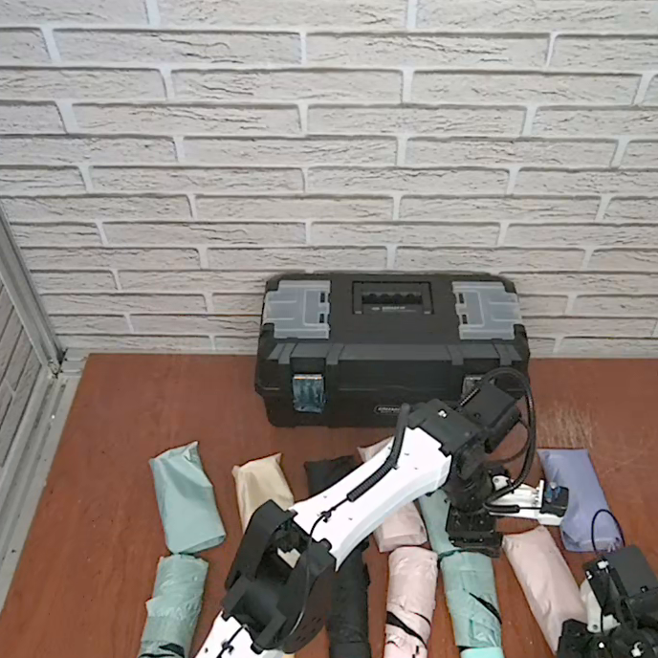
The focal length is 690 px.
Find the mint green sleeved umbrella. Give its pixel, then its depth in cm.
(471, 606), 90.3 cm
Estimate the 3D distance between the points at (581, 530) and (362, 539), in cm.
45.1
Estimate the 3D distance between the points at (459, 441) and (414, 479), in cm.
6.9
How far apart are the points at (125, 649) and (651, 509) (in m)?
0.776
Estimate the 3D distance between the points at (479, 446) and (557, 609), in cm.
29.5
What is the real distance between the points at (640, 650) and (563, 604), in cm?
26.4
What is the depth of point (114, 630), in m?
0.917
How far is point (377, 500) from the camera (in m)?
0.669
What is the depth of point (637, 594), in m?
0.696
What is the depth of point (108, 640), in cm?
90.7
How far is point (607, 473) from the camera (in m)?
1.078
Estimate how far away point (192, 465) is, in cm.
105.1
